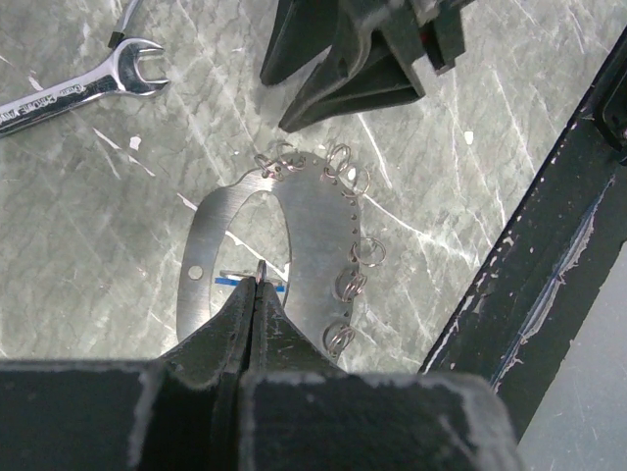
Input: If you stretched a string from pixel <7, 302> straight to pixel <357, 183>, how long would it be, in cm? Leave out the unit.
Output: 22.4
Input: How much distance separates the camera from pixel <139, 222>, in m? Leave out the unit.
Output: 0.240
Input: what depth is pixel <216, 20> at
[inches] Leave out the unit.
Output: 10.0
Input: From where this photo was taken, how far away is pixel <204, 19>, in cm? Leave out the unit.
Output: 25.1
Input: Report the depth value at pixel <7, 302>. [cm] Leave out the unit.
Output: 21.3
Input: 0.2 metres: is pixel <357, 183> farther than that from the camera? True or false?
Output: true
